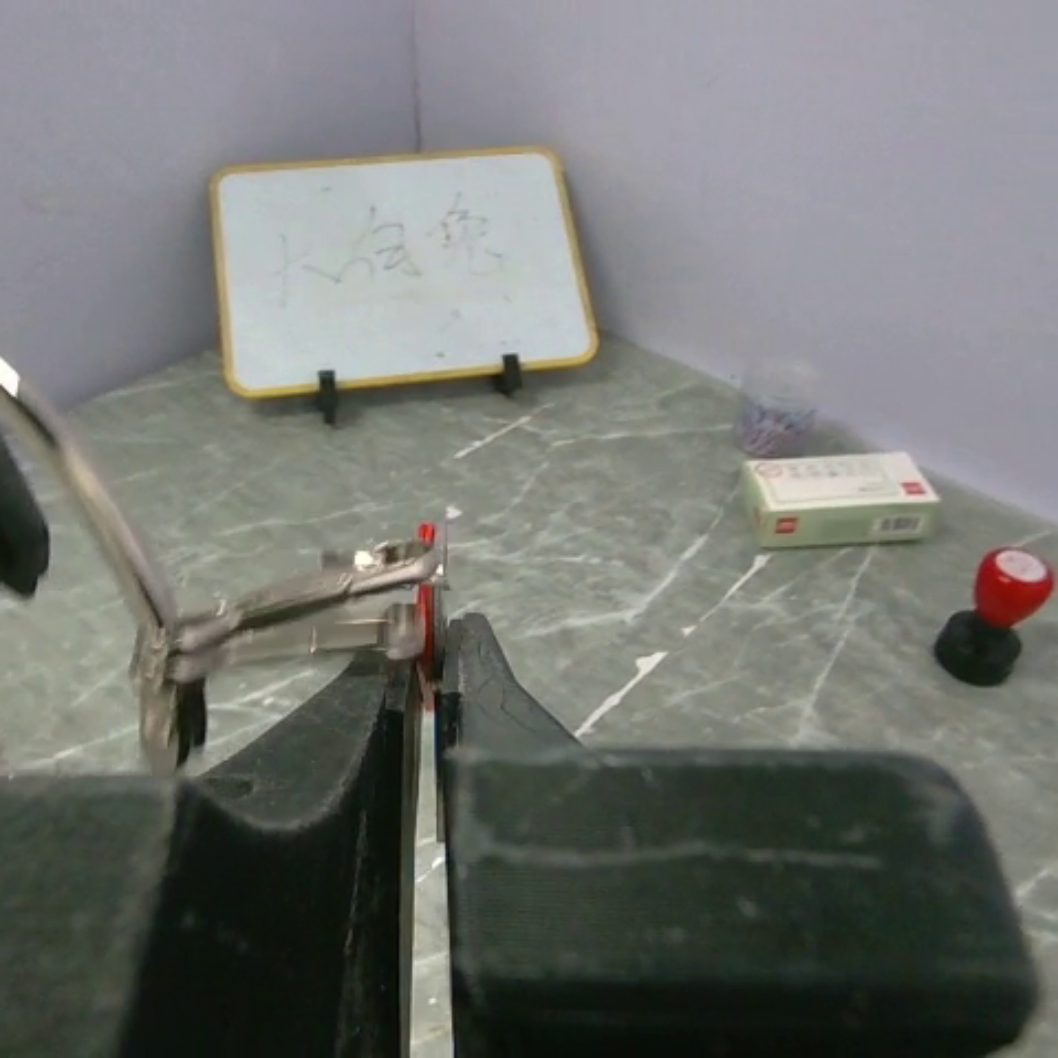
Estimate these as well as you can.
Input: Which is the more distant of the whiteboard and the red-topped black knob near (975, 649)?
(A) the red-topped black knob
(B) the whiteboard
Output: B
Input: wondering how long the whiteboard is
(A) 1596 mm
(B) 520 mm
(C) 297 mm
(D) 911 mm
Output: C
